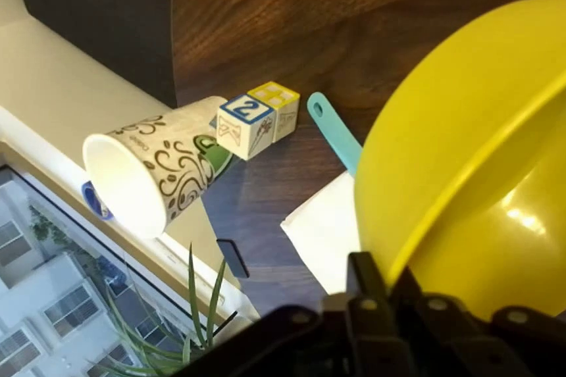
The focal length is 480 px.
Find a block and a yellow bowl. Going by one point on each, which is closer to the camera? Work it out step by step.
Block: pixel (272, 94), depth ≈ 35.3 cm
Yellow bowl: pixel (529, 174), depth ≈ 22.3 cm
Comparison: 22.3 < 35.3
Closer to the camera: yellow bowl
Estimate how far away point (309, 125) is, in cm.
36.9
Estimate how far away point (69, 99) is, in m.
1.22
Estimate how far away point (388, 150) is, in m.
0.16
